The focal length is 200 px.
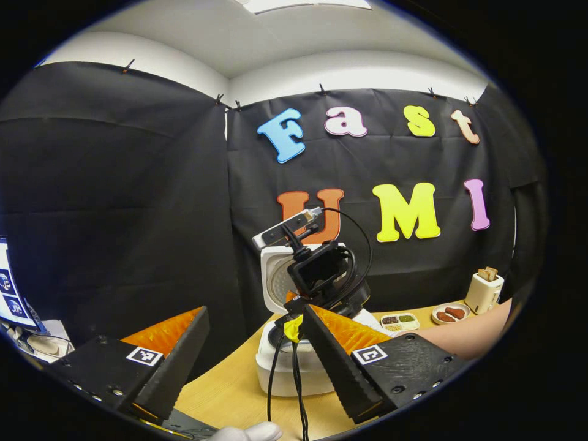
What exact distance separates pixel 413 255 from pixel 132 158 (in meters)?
1.21

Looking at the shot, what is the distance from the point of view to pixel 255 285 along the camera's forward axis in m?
0.91

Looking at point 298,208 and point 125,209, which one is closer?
point 125,209

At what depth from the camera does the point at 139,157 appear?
1.650ft

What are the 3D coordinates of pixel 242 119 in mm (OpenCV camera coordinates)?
(-276, -684, 985)

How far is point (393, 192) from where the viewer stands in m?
0.80

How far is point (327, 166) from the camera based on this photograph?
2.914ft

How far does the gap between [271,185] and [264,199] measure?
3.34 inches

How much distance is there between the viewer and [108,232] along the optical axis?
409 millimetres

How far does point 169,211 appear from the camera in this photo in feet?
2.09

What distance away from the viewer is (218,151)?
89.6 centimetres

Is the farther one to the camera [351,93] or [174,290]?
[351,93]

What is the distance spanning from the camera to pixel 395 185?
808mm

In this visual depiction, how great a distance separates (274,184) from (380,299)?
31.75 inches

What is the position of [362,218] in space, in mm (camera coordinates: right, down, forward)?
(306, -11, 836)

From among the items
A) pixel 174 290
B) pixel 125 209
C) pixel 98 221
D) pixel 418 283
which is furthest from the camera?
pixel 418 283

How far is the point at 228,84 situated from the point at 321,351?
224.1 cm
